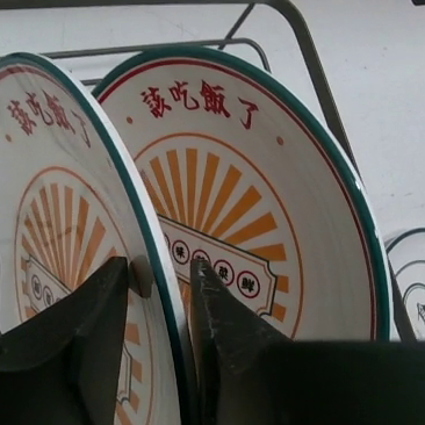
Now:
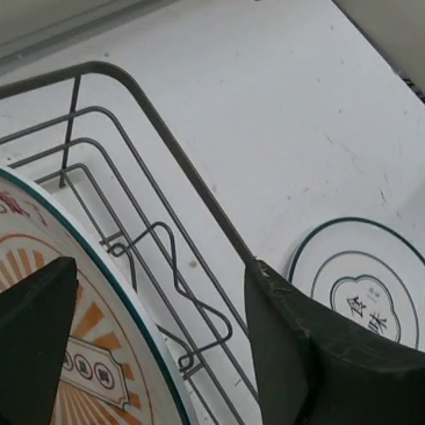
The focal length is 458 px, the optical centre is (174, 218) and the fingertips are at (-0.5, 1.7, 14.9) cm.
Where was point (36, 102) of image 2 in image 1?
[206, 19]
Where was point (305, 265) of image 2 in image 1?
[393, 259]
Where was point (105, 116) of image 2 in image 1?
[253, 50]
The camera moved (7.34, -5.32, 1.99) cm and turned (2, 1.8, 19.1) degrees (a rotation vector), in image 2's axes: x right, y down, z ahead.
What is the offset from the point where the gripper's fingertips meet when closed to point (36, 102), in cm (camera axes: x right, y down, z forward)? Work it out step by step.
Match in image 1: (206, 19)
Lens distortion: small
With the camera's turn undone = (206, 19) rotated by (-2, -1.8, -19.1) degrees = (128, 40)
Disparity in x = 128 - 36 = 92 px
Pixels from centre = 128 - 174 = -46 px
Depth = (focal length * move right - pixels from centre * move ahead) / disparity = (458 * 7.34 - (-46) * 1.99) / 92 = (3361.72 - (-91.54)) / 92 = 3453.26 / 92 = 37.5 cm
Right of the camera = (x - centre x) * depth / focal length = (36 - 174) * 37.5 / 458 = -11.3 cm
Down from the camera = (y - centre y) * depth / focal length = (102 - 218) * 37.5 / 458 = -9.5 cm
From the fingertips = (right, down, depth) - fingertips = (-11.3, -9.5, 37.5) - (-0.5, 1.7, 14.9) = (-10.8, -11.2, 22.6) cm
If I closed now, would that point be between the fingertips? no
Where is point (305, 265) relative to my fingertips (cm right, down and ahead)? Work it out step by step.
Match in image 1: (393, 259)
Lens distortion: small
With the camera's turn undone = (393, 259) rotated by (-2, -1.8, -19.1) degrees = (380, 203)
Disparity in x = 380 - 305 = 75 px
Pixels from centre = 380 - 174 = 206 px
Depth = (focal length * move right - pixels from centre * move ahead) / disparity = (458 * 7.34 - 206 * 1.99) / 75 = (3361.72 - 409.94) / 75 = 2951.78 / 75 = 39.4 cm
Right of the camera = (x - centre x) * depth / focal length = (305 - 174) * 39.4 / 458 = 11.3 cm
Down from the camera = (y - centre y) * depth / focal length = (265 - 218) * 39.4 / 458 = 4.0 cm
From the fingertips = (right, down, depth) - fingertips = (11.3, 4.0, 39.4) - (-0.5, 1.7, 14.9) = (11.8, 2.3, 24.5) cm
If I closed now, would that point be between the fingertips? no
